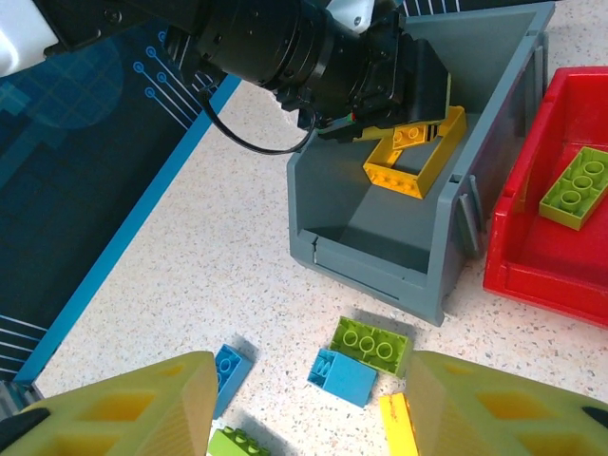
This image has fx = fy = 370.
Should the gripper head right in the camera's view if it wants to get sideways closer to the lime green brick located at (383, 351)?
Yes
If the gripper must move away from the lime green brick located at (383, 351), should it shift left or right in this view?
Left
